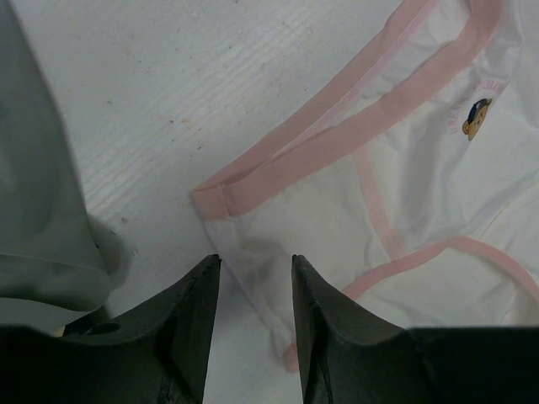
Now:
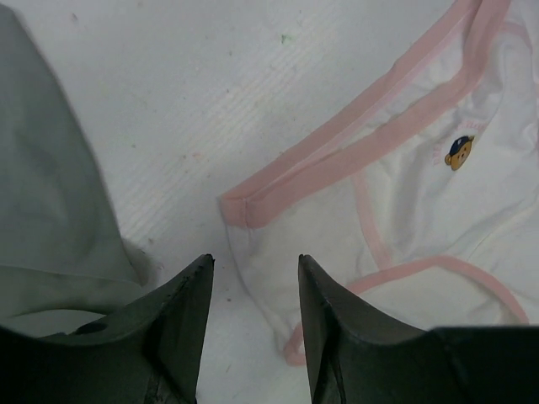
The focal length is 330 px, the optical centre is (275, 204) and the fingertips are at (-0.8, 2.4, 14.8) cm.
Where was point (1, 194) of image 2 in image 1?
out of view
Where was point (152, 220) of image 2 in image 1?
[126, 194]
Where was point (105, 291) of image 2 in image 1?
[62, 278]
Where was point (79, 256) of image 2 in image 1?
[29, 233]
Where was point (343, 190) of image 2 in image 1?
[344, 170]
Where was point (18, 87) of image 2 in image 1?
out of view
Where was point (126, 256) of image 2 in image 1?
[92, 237]
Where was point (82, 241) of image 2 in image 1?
[36, 214]
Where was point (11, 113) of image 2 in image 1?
out of view
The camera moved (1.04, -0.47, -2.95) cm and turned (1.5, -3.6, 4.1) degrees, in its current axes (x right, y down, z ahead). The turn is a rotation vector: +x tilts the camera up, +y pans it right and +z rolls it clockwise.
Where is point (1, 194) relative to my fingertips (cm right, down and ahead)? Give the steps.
Same point in image 1: out of view, so can't triangulate
Estimated depth ~ 15.9 cm
Right of the camera ~ -13.4 cm
Down from the camera ~ -0.5 cm
Offset = (right, down, depth) - fingertips = (-13.4, -0.5, 15.9) - (-0.8, 2.4, 14.8) = (-12.6, -2.9, 1.1) cm
Between the fingers? no
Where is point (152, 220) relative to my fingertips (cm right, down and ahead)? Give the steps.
Same point in image 1: (126, 194)
Lens distortion: small
Corrected for the turn = (126, 194) rotated by (-1.5, 3.6, -4.1) degrees = (150, 212)
Shift in y = 212 - 220 = -8 px, too small to triangulate
Estimated depth ~ 18.9 cm
Right of the camera = (x - centre x) * depth / focal length = (152 - 275) * 18.9 / 330 = -7.0 cm
Down from the camera = (y - centre y) * depth / focal length = (220 - 204) * 18.9 / 330 = 0.9 cm
Offset = (right, down, depth) - fingertips = (-7.0, 0.9, 18.9) - (-0.8, 2.4, 14.8) = (-6.2, -1.5, 4.1) cm
Between the fingers? no
